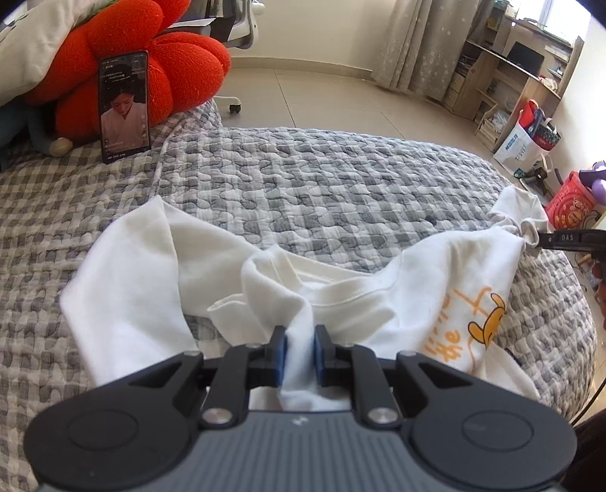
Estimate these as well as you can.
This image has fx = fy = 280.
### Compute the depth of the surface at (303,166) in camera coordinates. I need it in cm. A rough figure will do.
34cm

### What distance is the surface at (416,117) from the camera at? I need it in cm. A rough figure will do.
161cm

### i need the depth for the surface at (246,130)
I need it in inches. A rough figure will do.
15in

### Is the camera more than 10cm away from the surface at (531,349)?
yes

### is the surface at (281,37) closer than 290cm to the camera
yes

